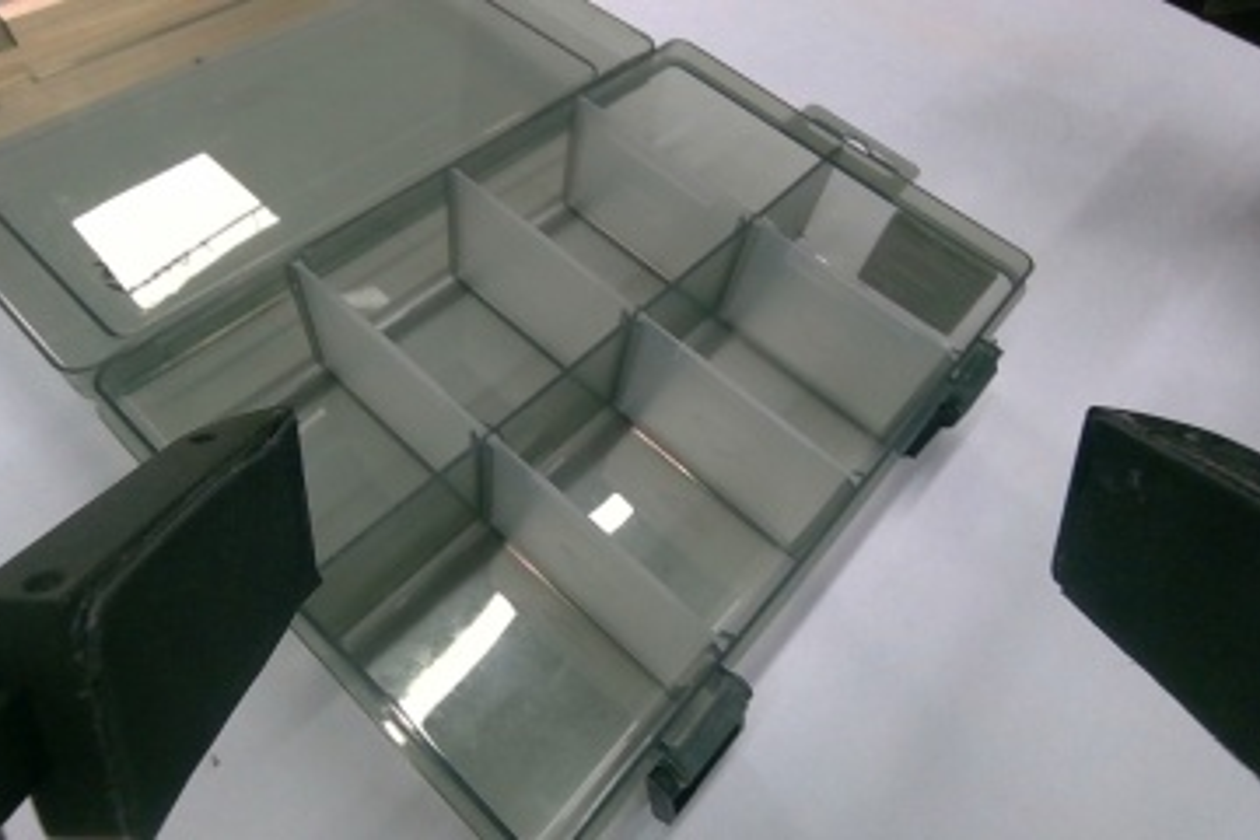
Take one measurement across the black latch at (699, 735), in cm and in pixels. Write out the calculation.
Actual size ≈ 2.9 cm
Endpoints: (652, 801), (740, 679)
Apparent size = √((740 − 652)² + (801 − 679)²) = 150 px
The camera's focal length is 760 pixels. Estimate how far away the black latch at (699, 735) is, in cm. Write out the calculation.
Distance = focal length × actual size ÷ apparent size = 760 × 2.9 ÷ 150 = 14.7 cm
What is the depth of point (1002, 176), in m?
0.300
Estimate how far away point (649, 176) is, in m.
0.219
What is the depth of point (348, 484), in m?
0.191
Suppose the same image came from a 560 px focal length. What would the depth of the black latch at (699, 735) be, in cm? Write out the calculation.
Distance = focal length × actual size ÷ apparent size = 560 × 2.9 ÷ 150 = 10.8 cm
